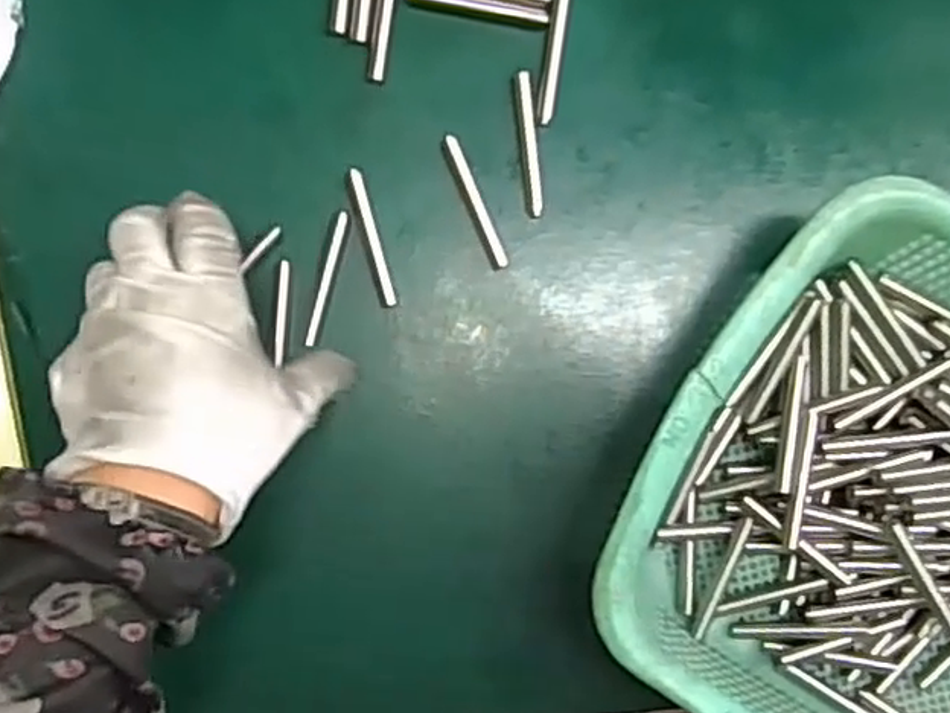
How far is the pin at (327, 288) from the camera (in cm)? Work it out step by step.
Endpoints: (345, 211), (306, 350)
Physical size ≈ 6.2 cm
Size in the image = √((345 - 306)² + (350 - 211)²) = 144 px
Focal length ≈ 970 px
Distance = focal length · physical size / size in the image = 970 · 6.2 / 144 = 41.8 cm
